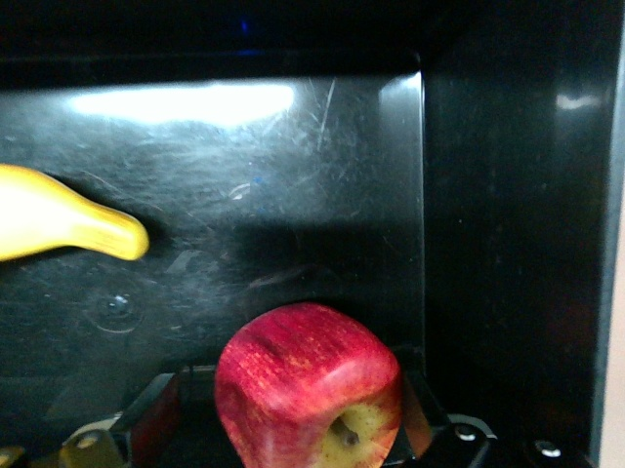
<question>I need to know if the apple is closer than 60 millimetres to the camera. True or false?</question>
<answer>false</answer>
<question>Need depth of the spot at 78,118 from the camera. Report lengths in mm.</question>
<answer>It's 161 millimetres away.</answer>
